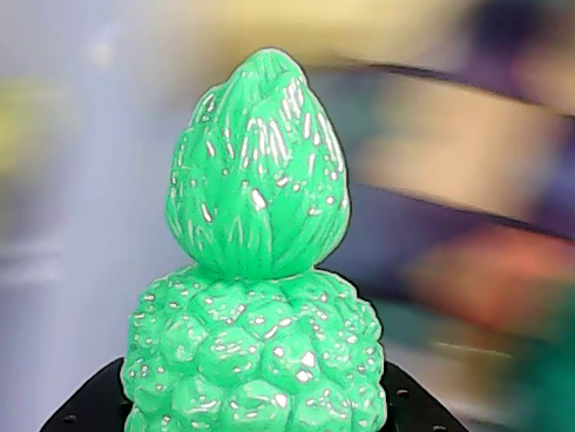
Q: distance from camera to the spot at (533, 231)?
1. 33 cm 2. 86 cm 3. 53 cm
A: 1.
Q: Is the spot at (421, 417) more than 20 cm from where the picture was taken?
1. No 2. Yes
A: 1.
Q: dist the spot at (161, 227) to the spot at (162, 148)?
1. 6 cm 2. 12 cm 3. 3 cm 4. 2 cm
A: 3.
